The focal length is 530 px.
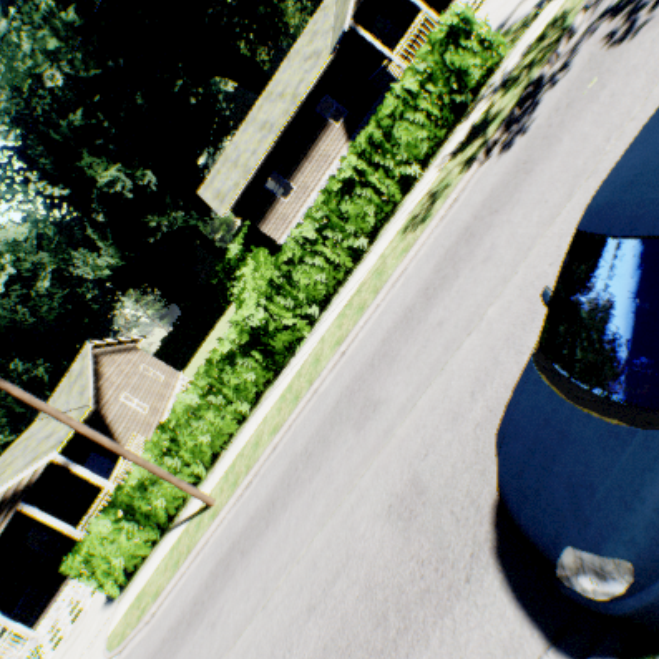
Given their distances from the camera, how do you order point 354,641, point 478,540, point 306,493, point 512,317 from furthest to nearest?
1. point 306,493
2. point 512,317
3. point 354,641
4. point 478,540

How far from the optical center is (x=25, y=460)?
2155 centimetres

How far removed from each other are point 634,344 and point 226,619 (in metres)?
8.66

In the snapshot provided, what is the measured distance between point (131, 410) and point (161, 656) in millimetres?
17793

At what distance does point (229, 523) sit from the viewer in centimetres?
1228

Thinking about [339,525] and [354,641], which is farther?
[339,525]

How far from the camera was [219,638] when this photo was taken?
9.19 meters

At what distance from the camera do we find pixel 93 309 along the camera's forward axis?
204 feet

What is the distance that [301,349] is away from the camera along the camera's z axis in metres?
15.4

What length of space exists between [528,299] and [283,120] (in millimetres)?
23767

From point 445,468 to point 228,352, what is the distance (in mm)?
10308

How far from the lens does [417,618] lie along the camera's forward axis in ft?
18.1

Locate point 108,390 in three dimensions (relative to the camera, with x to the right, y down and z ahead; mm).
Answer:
(-11620, 3171, 27557)

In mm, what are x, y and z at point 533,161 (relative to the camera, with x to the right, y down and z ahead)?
(3560, -2957, 9340)

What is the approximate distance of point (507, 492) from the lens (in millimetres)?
4062

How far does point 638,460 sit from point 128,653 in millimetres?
14016

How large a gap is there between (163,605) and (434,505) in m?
9.76

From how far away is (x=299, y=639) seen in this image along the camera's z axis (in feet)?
23.2

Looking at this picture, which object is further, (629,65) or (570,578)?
(629,65)

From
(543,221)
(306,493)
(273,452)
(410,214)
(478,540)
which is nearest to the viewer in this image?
(478,540)

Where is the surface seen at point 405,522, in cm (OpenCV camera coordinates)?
(91, 230, 656)

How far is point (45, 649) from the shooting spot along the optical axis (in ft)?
71.2
